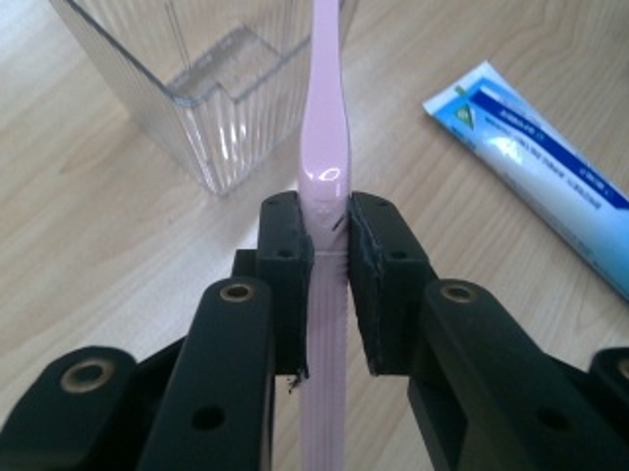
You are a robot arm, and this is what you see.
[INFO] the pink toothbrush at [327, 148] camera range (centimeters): 10
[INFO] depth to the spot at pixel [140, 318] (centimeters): 22
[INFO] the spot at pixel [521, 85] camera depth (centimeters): 29
